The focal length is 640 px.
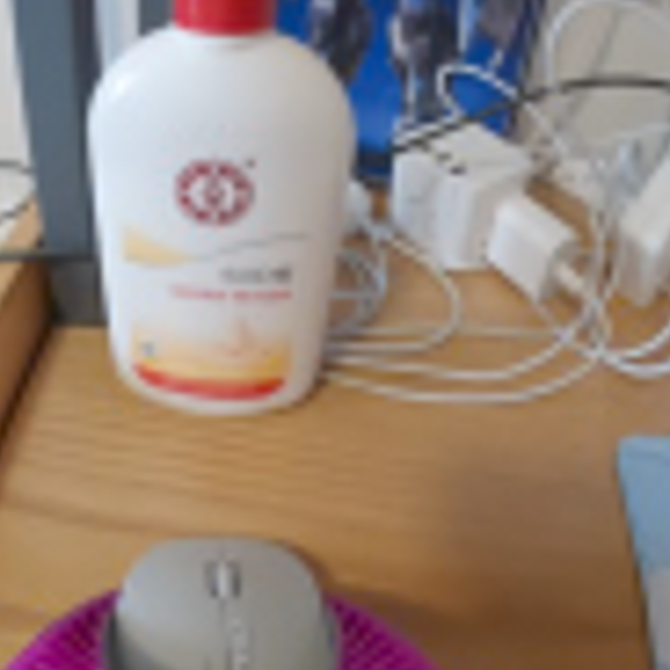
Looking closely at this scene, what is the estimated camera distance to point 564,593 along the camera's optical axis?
0.21m

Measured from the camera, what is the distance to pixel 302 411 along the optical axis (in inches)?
9.82

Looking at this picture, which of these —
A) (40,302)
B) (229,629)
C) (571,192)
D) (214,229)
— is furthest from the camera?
(571,192)

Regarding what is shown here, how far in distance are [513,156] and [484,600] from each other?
21.9cm

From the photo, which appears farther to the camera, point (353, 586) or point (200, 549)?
point (353, 586)

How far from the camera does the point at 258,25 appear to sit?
0.15m

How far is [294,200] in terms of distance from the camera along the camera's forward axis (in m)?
0.18

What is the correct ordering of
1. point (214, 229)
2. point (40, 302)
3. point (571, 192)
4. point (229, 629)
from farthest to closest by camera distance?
point (571, 192), point (40, 302), point (214, 229), point (229, 629)

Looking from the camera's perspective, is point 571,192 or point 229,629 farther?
point 571,192

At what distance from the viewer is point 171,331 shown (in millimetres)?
208

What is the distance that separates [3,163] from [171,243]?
35.8cm

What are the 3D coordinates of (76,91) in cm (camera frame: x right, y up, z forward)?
(-8.4, 8.4, 19.2)

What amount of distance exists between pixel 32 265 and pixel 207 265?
100mm

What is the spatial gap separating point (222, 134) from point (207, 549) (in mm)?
104

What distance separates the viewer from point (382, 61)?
32.2 centimetres

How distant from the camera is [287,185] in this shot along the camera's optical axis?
6.85 inches

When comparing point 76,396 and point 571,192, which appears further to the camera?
point 571,192

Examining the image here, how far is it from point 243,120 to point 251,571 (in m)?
0.11

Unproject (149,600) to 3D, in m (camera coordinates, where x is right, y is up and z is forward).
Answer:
(-0.037, -0.056, 0.122)

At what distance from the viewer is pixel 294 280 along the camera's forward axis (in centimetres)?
20.0

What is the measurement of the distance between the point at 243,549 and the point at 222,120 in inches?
4.21

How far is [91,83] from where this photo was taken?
19.8cm

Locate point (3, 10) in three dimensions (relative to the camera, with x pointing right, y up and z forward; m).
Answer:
(-0.227, 0.240, 0.371)
